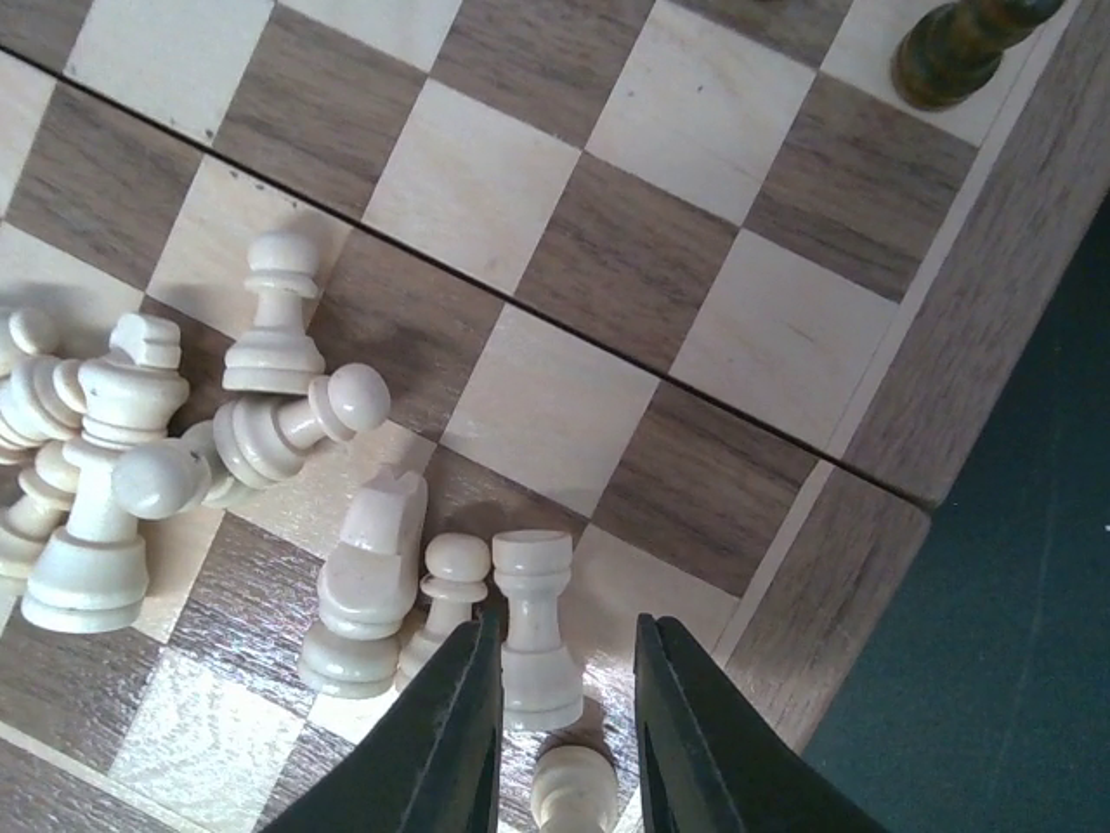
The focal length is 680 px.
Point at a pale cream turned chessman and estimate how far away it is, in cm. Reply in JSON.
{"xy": [87, 585], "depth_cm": 11.3}
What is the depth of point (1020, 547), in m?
0.142
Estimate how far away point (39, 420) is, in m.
0.113
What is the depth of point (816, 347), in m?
0.118
